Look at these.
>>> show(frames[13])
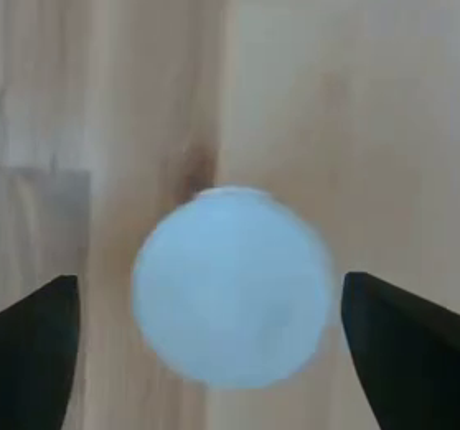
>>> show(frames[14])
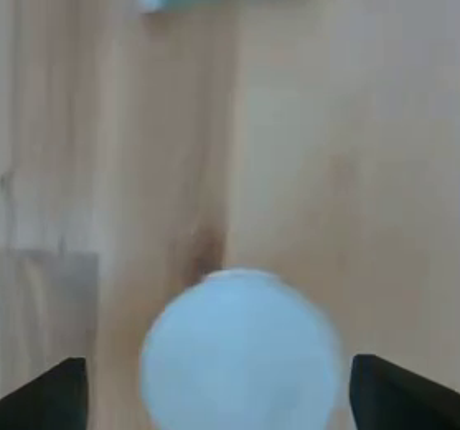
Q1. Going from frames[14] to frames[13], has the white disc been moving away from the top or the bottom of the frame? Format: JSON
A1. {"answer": "the bottom"}

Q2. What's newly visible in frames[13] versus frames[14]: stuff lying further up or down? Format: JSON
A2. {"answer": "down"}

